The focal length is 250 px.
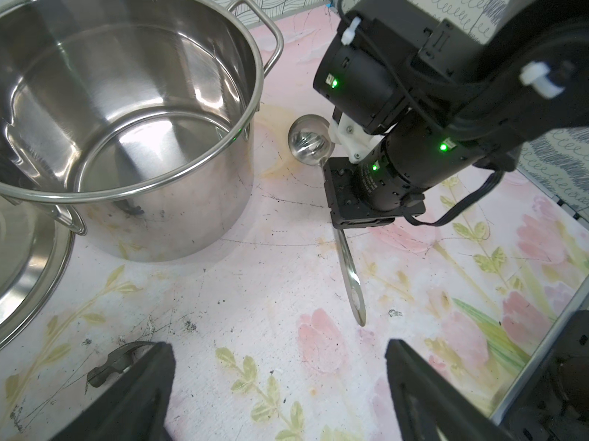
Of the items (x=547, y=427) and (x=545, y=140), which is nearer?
(x=547, y=427)

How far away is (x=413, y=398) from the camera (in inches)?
3.26

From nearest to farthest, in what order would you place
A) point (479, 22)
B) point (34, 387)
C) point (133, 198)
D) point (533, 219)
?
point (133, 198), point (34, 387), point (533, 219), point (479, 22)

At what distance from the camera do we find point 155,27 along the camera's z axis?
0.293 m

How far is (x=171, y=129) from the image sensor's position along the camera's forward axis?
38.4cm

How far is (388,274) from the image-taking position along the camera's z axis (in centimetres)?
34.6

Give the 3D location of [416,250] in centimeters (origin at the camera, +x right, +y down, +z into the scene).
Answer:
(17.2, 4.0, 36.7)

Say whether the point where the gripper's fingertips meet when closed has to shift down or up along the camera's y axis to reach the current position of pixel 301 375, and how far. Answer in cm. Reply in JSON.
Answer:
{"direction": "down", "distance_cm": 11.4}

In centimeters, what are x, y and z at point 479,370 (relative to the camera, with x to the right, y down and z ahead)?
(21.9, 16.8, 31.4)

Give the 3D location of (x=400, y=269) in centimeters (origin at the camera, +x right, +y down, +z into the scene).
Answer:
(14.4, 6.3, 35.2)

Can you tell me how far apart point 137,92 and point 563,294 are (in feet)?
2.203

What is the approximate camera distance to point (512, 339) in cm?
33.5

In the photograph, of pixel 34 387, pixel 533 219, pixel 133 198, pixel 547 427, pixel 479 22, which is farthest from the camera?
pixel 479 22

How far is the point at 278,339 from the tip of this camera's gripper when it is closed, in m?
0.214

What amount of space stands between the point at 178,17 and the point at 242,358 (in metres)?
0.380

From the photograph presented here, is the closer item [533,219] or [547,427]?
[547,427]

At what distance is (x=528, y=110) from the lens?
0.114 meters

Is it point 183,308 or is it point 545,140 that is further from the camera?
point 545,140

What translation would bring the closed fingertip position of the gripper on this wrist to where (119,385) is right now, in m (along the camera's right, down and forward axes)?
(-0.045, -0.004, -0.027)

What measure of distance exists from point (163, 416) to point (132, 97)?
41.0cm

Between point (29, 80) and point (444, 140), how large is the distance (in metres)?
0.400

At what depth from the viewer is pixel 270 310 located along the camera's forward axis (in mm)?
305

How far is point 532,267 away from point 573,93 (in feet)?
1.260

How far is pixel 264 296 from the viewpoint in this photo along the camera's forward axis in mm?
310

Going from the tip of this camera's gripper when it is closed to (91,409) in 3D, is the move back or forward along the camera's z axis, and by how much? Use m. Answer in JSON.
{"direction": "back", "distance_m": 0.034}

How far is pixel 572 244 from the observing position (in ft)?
1.348

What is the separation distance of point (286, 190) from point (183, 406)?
0.275 metres
